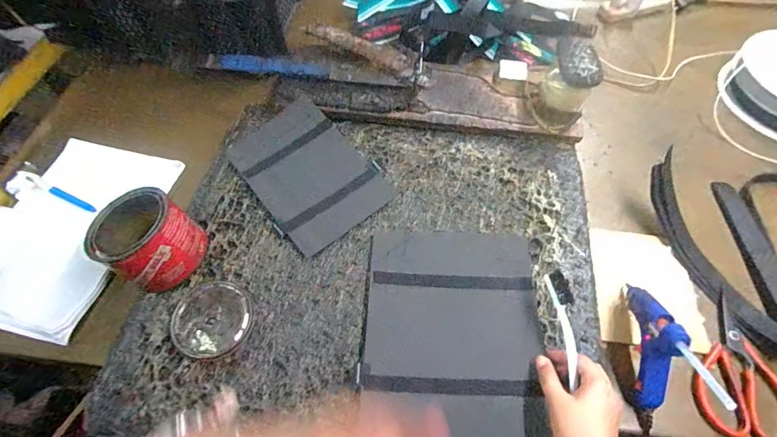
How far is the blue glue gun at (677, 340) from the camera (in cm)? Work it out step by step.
Opposite edges: (643, 289), (643, 410)
Actual span: about 12.9 cm
Span in pixels = 410 - 289 = 121 px
Focal length: about 390 px
Depth = focal length * actual span / span in pixels = 390 * 12.9 / 121 = 41.6 cm
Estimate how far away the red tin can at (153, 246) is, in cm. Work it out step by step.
Opposite edges: (105, 206), (188, 278)
Actual span: about 13.8 cm
Span in pixels = sqrt((188 - 105)^2 + (278 - 206)^2) = 110 px
Depth = focal length * actual span / span in pixels = 390 * 13.8 / 110 = 48.9 cm
